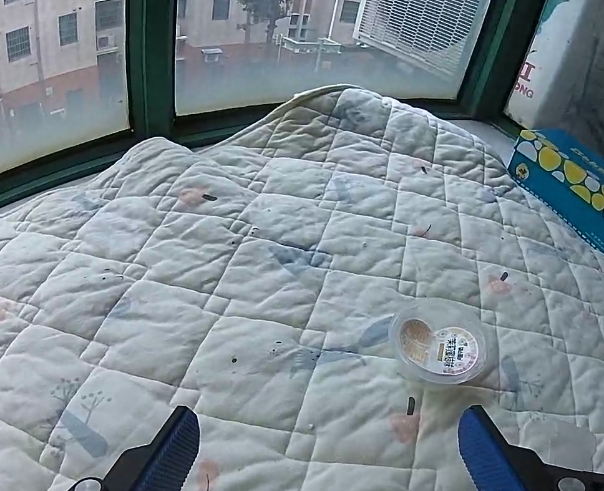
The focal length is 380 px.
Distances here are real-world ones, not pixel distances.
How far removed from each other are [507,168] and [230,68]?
0.45 m

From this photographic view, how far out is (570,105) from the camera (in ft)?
2.69

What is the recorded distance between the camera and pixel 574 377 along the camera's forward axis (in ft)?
0.82

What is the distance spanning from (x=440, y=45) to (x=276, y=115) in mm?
376

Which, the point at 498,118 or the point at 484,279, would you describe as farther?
the point at 498,118

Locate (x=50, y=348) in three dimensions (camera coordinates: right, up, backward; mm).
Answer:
(-178, -63, -221)

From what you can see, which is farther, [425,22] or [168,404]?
[425,22]

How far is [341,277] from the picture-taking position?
30.6cm

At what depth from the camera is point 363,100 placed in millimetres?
499

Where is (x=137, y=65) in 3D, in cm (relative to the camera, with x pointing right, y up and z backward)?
(-18.4, 20.8, -37.1)

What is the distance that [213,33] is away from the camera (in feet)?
1.35

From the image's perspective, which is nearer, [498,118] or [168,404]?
[168,404]

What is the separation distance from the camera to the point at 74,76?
0.35 metres

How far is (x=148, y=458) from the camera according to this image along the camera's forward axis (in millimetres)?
77

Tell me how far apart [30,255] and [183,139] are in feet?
0.77

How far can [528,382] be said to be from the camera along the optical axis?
0.24 meters

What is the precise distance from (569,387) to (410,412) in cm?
15.3

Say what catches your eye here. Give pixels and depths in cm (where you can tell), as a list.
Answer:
- quilted blanket (234, 291): 28.0 cm
- printed lid (441, 349): 23.7 cm
- green-framed window (153, 10)
